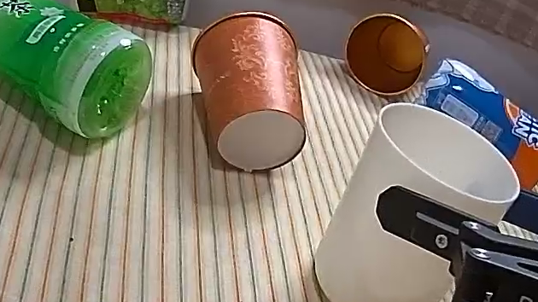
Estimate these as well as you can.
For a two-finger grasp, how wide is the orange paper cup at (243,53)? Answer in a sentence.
The true width of the orange paper cup at (243,53) is 5.5 cm.
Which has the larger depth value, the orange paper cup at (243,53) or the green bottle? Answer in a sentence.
Between the orange paper cup at (243,53) and the green bottle, the more distant from the lens is the orange paper cup.
